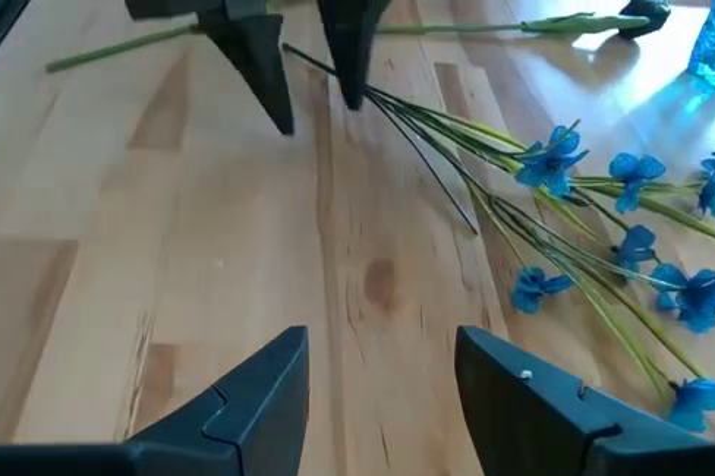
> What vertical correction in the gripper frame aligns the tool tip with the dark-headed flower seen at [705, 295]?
You'd move 4.8 centimetres down.
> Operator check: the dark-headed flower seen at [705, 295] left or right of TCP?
Right for the dark-headed flower seen at [705, 295].
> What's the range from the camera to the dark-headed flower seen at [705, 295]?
Roughly 25.2 centimetres from the viewpoint.
